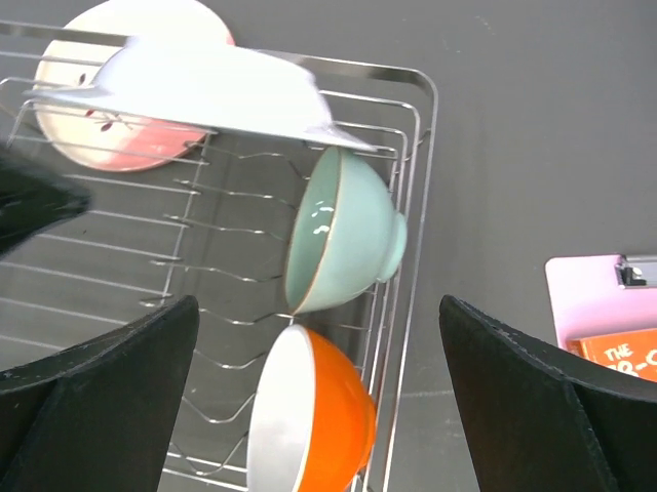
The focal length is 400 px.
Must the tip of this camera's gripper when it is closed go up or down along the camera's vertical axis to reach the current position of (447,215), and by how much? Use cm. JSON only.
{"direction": "up", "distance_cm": 5.1}

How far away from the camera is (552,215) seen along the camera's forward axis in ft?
1.181

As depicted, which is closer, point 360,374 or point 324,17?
point 360,374

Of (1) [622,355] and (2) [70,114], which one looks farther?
(2) [70,114]

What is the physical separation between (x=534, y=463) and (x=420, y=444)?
0.857 ft

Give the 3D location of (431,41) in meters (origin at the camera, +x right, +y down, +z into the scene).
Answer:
(0.107, -0.217, 0.415)

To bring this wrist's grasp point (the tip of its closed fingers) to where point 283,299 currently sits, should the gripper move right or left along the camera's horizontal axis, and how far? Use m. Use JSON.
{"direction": "left", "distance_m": 0.035}

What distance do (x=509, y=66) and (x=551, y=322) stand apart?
25.6 centimetres

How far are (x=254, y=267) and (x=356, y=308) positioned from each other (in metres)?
0.099

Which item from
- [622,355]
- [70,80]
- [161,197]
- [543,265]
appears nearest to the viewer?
[622,355]

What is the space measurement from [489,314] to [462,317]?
237mm

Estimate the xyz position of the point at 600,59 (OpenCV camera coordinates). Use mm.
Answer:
(273, -191, 399)

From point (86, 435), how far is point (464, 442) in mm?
308

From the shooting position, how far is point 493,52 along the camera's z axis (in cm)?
40.8

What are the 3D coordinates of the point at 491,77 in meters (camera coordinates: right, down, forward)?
(0.163, -0.173, 0.400)

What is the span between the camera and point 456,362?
13.1 cm

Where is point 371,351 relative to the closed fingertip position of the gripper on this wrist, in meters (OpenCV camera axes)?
(0.040, 0.065, 0.190)

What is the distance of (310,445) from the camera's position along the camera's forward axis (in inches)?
7.92

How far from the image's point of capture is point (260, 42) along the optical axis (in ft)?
1.394

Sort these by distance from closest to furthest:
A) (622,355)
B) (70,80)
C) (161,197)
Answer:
(622,355) → (161,197) → (70,80)

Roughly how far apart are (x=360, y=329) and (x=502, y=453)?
24.5 centimetres

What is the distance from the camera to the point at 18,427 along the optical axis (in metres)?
0.061

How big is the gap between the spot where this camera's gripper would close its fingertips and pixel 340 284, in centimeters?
9.2

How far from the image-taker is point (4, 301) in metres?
0.365

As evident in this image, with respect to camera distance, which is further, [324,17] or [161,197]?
[324,17]

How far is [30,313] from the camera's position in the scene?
0.361m

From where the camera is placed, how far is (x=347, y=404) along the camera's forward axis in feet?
0.744
